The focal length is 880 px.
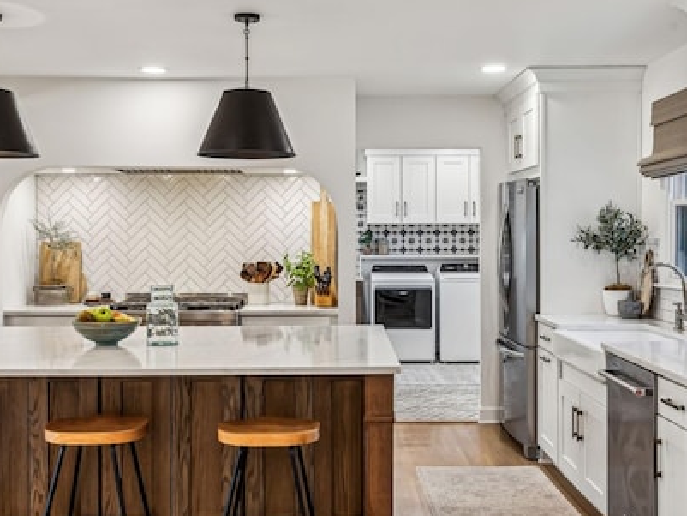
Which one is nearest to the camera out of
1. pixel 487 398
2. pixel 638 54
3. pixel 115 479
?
pixel 115 479

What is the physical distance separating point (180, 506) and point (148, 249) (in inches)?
122

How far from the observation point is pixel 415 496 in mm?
4786

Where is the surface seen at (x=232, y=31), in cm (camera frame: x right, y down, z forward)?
(-56, -113, 438)

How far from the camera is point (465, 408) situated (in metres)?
6.98

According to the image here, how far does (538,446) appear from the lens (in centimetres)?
551

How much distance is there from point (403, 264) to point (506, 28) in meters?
4.92

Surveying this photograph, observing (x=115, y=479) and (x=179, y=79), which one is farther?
(x=179, y=79)

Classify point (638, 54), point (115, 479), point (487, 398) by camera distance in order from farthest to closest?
1. point (487, 398)
2. point (638, 54)
3. point (115, 479)

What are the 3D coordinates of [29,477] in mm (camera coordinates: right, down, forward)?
(-1350, 943, 3803)

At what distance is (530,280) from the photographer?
216 inches

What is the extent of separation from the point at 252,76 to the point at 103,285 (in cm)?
208

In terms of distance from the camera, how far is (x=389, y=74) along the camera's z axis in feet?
18.2

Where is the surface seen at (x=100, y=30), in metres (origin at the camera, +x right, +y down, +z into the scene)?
(-1.21, -1.13, 4.34)

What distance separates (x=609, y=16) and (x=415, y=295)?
507 cm

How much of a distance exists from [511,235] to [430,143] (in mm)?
1076

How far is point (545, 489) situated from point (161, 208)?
3.43 m

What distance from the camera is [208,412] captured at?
12.6 feet

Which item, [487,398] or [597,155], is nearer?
[597,155]

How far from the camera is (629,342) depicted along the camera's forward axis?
4.05 m

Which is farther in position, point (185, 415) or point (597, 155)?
point (597, 155)

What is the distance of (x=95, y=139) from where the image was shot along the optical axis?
18.7 ft

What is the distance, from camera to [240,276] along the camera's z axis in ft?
21.2
